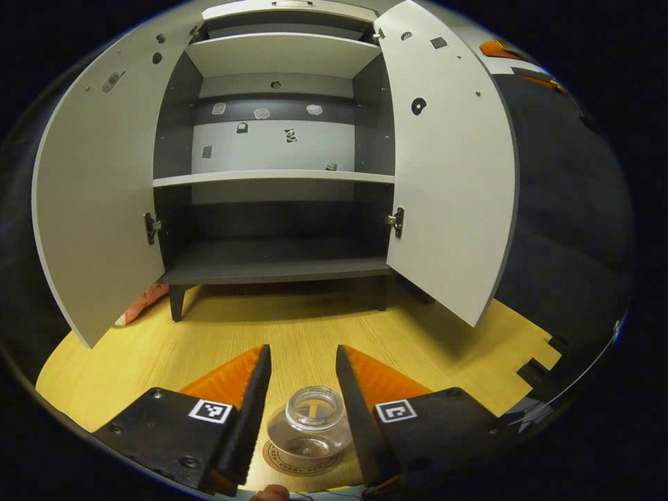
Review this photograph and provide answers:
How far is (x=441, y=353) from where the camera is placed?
0.35m

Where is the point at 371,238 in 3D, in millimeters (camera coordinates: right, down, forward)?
(87, -32, 514)

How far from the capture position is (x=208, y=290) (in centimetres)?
49.8

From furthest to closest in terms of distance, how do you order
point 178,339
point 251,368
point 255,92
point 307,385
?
point 255,92, point 178,339, point 307,385, point 251,368

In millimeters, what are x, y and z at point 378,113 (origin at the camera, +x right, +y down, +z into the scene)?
(115, -358, 420)

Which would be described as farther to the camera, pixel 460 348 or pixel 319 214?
pixel 319 214

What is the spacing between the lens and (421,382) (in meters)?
0.28

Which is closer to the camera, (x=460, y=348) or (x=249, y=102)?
(x=460, y=348)

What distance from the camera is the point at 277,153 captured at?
546 mm

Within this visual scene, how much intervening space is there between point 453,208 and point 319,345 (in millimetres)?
331

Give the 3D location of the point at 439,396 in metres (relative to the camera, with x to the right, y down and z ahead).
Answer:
(0.048, 0.070, 0.067)

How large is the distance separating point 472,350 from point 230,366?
0.45 meters

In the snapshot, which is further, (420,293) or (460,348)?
(420,293)

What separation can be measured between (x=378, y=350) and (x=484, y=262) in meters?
0.25

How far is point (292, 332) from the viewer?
0.39 meters

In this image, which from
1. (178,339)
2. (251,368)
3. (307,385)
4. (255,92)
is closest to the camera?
(251,368)

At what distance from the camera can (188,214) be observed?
48.0cm

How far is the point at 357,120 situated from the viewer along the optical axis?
537 millimetres

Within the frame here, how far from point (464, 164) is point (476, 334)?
400mm

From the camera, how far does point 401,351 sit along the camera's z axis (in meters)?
0.36

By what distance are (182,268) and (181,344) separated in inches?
6.62

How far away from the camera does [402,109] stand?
0.32 metres

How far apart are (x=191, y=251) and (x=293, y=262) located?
0.25 metres
